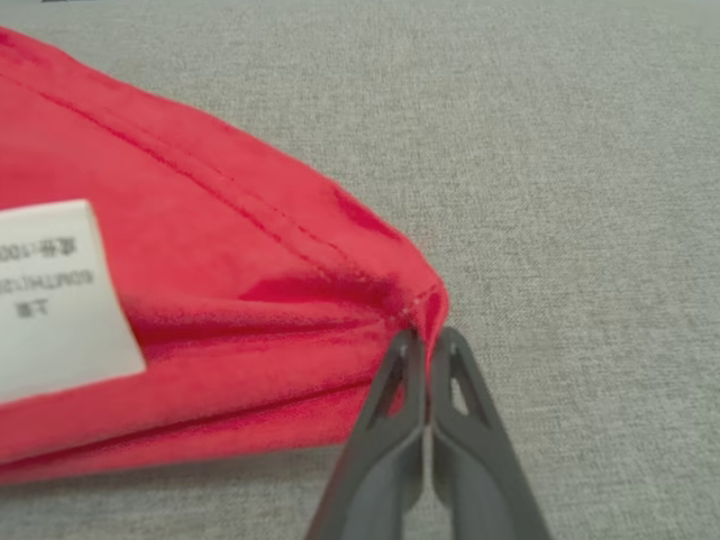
[request] How much distance separates the camera from the spot at pixel (282, 320) (cm)? Digits only.
[reply] 12.3
[request] Judging from the image, how far is the spot at pixel (407, 110) from the spot at pixel (630, 446) (cm)? Digits only.
[reply] 14.3
[request] Distance from the spot at pixel (528, 326) to the spot at pixel (594, 113) (cm)? Digits only.
[reply] 11.1
